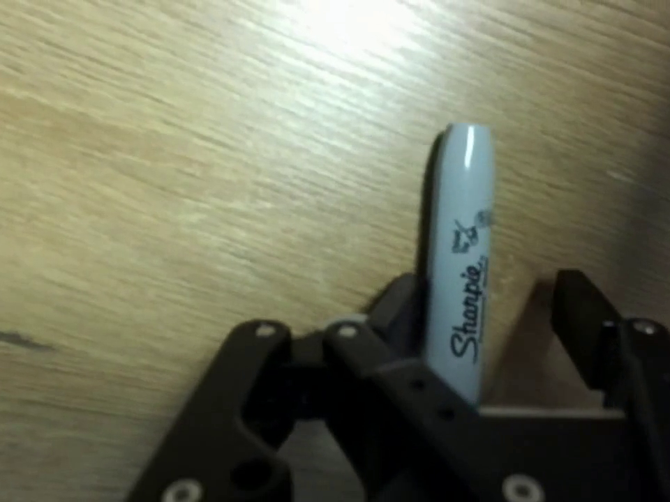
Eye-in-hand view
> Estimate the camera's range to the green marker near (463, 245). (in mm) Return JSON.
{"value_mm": 154}
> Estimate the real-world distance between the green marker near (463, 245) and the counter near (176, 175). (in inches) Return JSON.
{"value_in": 3.5}
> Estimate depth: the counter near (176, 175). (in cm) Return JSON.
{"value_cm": 16.1}
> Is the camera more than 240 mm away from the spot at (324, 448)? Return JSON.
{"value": false}
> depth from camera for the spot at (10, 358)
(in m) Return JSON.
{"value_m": 0.161}
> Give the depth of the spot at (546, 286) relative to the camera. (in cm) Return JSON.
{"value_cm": 18.0}
